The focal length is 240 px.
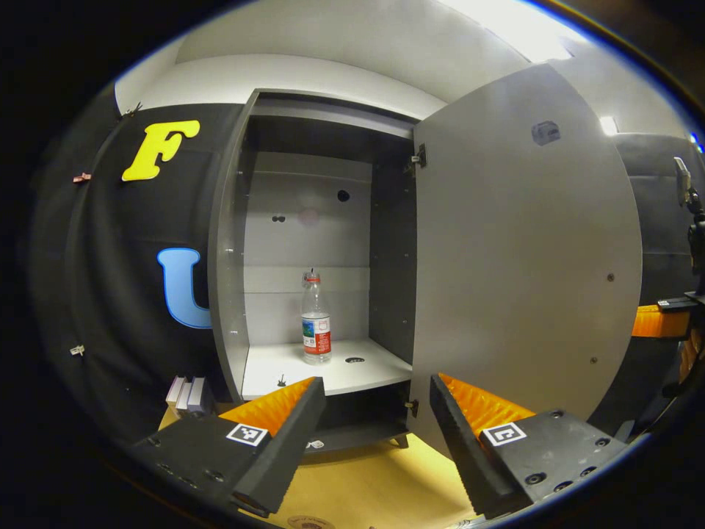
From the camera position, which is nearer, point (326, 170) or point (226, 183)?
point (226, 183)

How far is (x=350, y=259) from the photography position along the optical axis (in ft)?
2.106

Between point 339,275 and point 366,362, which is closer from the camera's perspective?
point 366,362

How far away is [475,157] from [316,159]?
474 millimetres

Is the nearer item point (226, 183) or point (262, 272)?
point (226, 183)

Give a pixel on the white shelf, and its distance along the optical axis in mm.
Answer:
(349,374), 435 mm

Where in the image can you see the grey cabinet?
(232,242)

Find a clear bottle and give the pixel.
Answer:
(316, 319)

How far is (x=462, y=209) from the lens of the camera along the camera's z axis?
1.030 ft

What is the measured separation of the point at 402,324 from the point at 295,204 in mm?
436

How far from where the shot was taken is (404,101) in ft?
3.181

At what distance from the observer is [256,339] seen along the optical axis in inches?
22.50

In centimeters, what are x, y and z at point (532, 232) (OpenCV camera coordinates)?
(20.4, -4.3, 20.8)

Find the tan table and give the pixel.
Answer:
[378, 486]

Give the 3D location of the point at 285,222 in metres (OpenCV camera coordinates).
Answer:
(-0.178, -0.123, 0.592)

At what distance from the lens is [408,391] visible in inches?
17.13

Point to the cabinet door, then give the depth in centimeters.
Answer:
[525, 257], 21.9 centimeters

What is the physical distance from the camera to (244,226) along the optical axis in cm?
55.0

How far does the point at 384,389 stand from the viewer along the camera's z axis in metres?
0.547

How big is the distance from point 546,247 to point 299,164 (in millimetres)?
626

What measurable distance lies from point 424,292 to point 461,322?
0.101 meters

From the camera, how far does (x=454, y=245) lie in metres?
0.332
